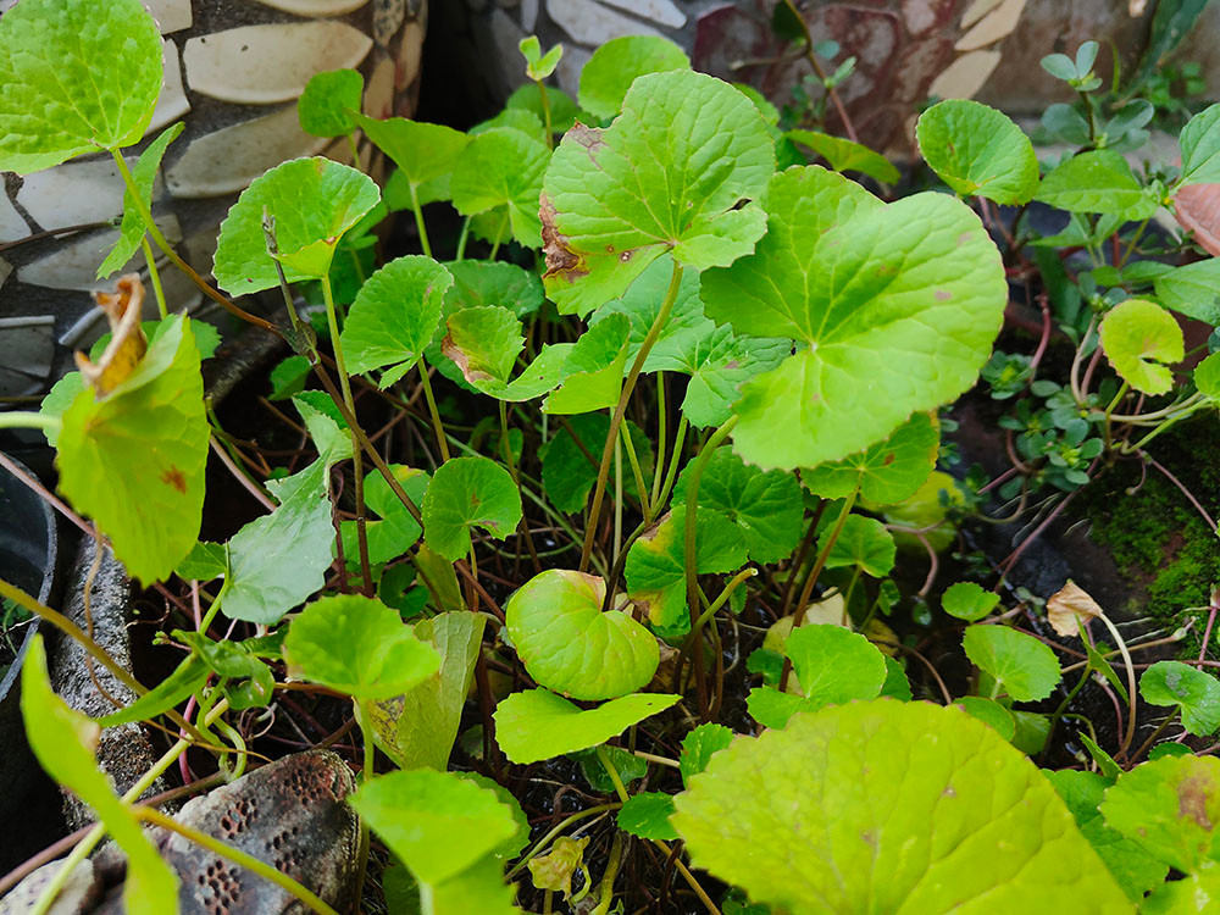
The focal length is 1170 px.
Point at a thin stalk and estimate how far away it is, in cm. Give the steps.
Location: (354, 444)
Opposite edges: (327, 276), (371, 593)
Span in the image = sqrt((371 - 327)^2 + (593 - 276)^2) = 320 px
Real span: about 7.1 cm
Distance = focal length * real span / span in the image = 1170 * 7.1 / 320 = 26.0 cm
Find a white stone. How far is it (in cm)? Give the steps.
Location: (270, 59)
Opposite edges: (187, 73), (372, 42)
Span in the image = sqrt((372 - 187)^2 + (73 - 42)^2) = 188 px
Real span: about 5.2 cm
Distance = focal length * real span / span in the image = 1170 * 5.2 / 188 = 32.4 cm
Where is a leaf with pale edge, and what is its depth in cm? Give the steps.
Location: (644, 181)
Opposite edges: (544, 278), (754, 107)
Span in the image = sqrt((754 - 544)^2 + (278 - 107)^2) = 271 px
Real span: about 5.4 cm
Distance = focal length * real span / span in the image = 1170 * 5.4 / 271 = 23.3 cm
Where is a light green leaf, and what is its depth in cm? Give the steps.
Location: (857, 315)
Opposite edges: (739, 454), (954, 200)
Span in the image = sqrt((954 - 739)^2 + (454 - 200)^2) = 333 px
Real span: about 5.9 cm
Distance = focal length * real span / span in the image = 1170 * 5.9 / 333 = 20.7 cm
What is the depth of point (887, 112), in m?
0.426
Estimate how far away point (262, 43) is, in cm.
32.1
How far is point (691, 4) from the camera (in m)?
0.387
